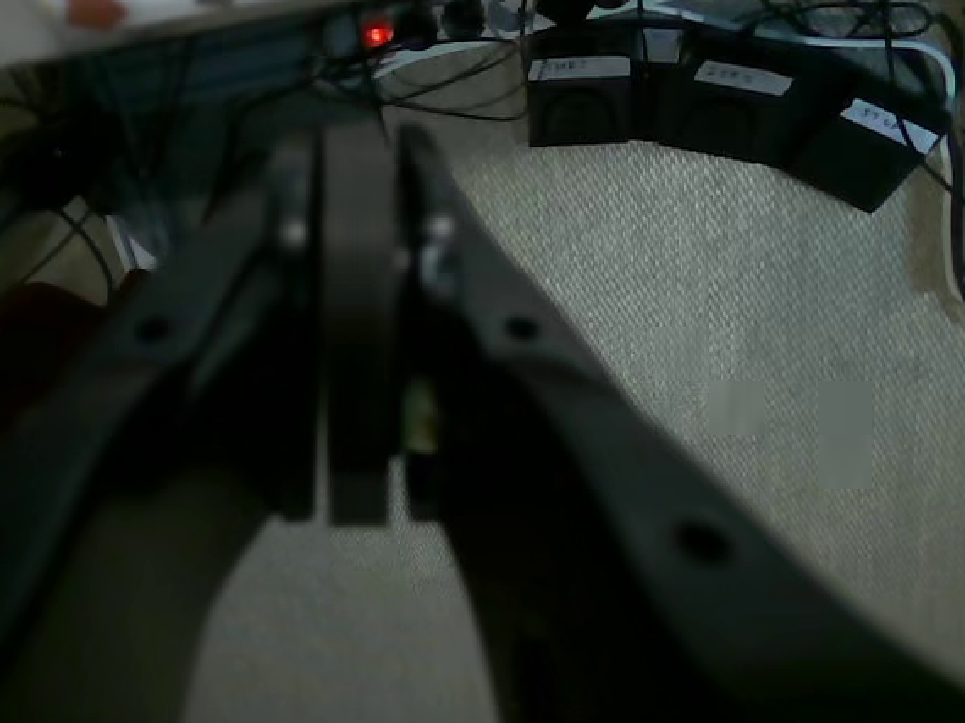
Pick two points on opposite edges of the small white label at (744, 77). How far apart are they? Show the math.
Actual size ≈ 7.9 cm
Endpoints: (697, 69), (789, 86)
Size in the image = sqrt((789 - 697)^2 + (86 - 69)^2) = 94 px
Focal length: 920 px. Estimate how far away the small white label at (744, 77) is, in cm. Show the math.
Distance from the camera = focal length * actual size / size in the image = 920 * 7.9 / 94 = 77.3 cm
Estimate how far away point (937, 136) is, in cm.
78.6
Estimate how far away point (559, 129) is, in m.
0.848
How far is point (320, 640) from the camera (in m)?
1.191
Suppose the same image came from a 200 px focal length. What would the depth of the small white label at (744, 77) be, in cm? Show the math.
Distance from the camera = focal length * actual size / size in the image = 200 * 7.9 / 94 = 16.8 cm
